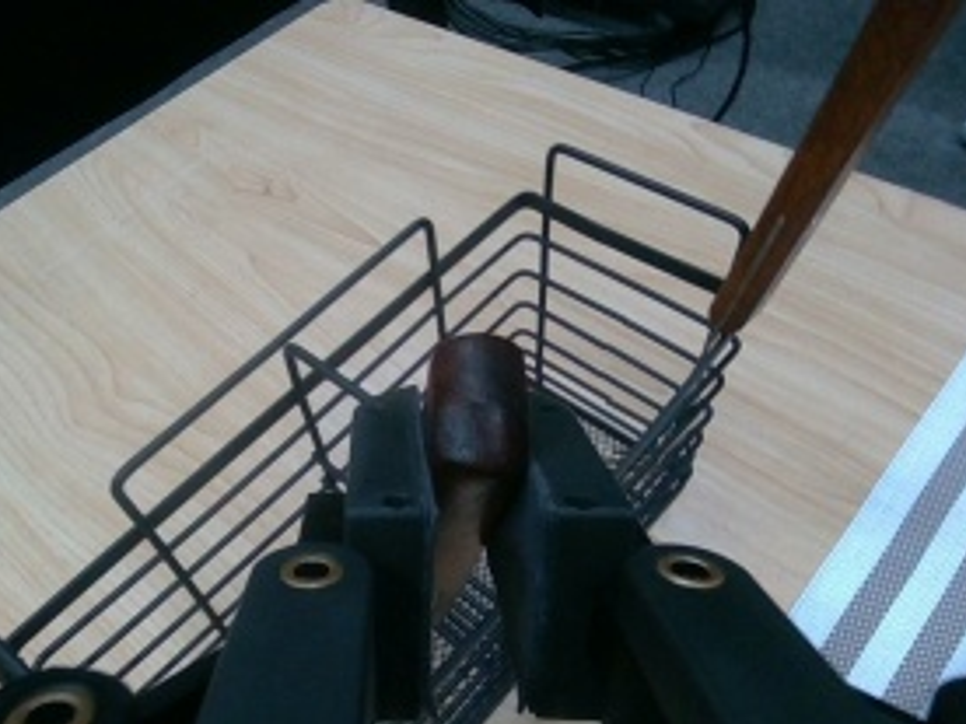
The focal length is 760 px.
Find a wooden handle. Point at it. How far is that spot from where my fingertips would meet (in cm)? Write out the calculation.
Where the fingertips would meet: at (440, 463), depth ≈ 11.2 cm
Wooden handle: at (852, 106), depth ≈ 13.8 cm
Forward = object depth - fingertip depth = 13.8 - 11.2 = 2.6 cm
Right of the fingertips ≈ 7.8 cm
Down from the fingertips ≈ -6.4 cm
Distance = √(forward² + right² + down²) = √(2.6² + 7.8² + (-6.4)²) = 10.4 cm
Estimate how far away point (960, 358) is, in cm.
33.3
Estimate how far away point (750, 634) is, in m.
0.06
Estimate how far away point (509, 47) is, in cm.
158.4
